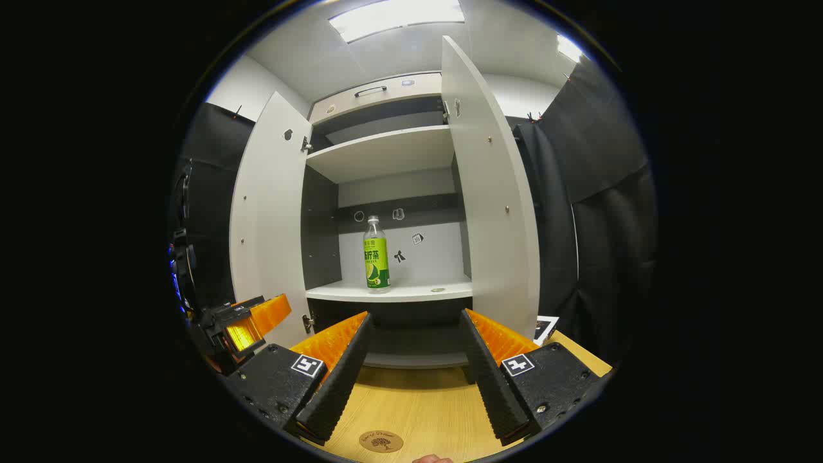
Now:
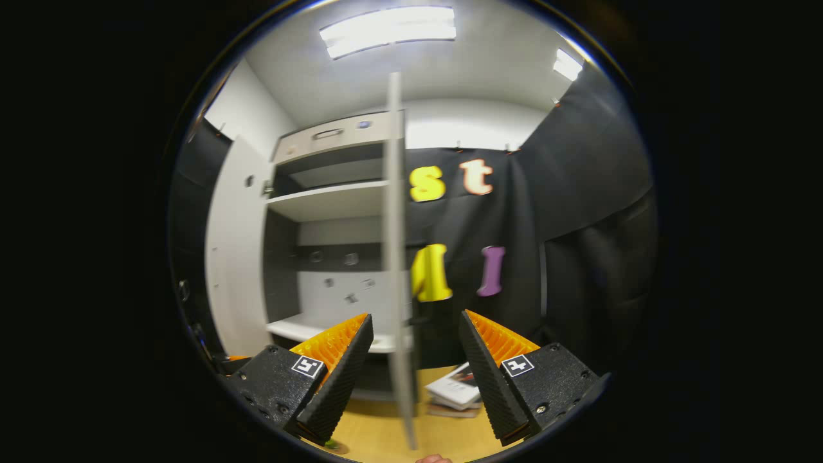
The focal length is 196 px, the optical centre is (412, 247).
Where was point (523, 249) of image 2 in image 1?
[556, 210]
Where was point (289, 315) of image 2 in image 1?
[329, 281]
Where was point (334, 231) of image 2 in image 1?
[377, 189]
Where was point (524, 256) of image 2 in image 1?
[558, 216]
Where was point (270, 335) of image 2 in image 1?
[308, 302]
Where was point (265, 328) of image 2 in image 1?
[304, 295]
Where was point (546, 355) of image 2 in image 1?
on the gripper
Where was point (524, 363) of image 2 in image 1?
on the gripper
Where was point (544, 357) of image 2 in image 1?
on the gripper
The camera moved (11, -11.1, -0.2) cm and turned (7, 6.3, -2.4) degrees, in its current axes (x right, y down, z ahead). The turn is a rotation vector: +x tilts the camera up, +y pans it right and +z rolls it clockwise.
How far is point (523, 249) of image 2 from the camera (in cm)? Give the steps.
In image 1: (556, 210)
Lens distortion: too large to triangulate
Depth by eye ≈ 92.1 cm
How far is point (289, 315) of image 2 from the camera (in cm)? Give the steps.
In image 1: (329, 281)
Lens distortion: too large to triangulate
Depth by eye ≈ 64.8 cm
